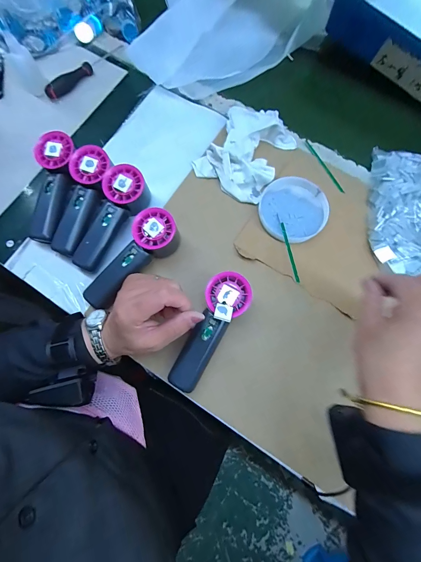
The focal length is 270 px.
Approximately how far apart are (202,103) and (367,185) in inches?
12.10

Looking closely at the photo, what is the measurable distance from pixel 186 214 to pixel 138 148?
13.3 cm

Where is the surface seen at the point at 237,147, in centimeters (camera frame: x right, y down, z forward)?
(4.2, -21.1, 43.4)

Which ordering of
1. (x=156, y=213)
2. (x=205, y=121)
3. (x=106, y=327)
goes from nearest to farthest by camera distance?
(x=106, y=327)
(x=156, y=213)
(x=205, y=121)

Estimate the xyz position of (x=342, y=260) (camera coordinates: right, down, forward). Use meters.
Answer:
(0.200, -0.031, 0.417)

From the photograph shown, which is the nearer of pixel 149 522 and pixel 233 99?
pixel 149 522

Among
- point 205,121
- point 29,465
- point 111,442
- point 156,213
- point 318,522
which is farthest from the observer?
point 318,522

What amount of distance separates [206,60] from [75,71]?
0.226 m

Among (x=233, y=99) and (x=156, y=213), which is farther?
(x=233, y=99)

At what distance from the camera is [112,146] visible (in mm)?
460

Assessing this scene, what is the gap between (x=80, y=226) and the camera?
386 millimetres

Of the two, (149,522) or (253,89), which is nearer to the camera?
(149,522)

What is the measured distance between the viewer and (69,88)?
0.485m

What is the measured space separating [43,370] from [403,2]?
885 mm

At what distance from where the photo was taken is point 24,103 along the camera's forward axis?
480 millimetres

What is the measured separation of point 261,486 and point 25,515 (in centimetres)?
100.7

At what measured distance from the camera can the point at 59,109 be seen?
1.604ft

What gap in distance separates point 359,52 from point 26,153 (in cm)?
62.5

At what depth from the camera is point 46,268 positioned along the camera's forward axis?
1.318 ft

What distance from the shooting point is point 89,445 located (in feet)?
0.824

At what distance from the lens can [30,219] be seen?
0.408 meters

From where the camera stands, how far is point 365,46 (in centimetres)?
47.9

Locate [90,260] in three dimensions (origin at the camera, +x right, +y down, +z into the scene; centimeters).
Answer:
(-16.5, -2.8, 37.7)
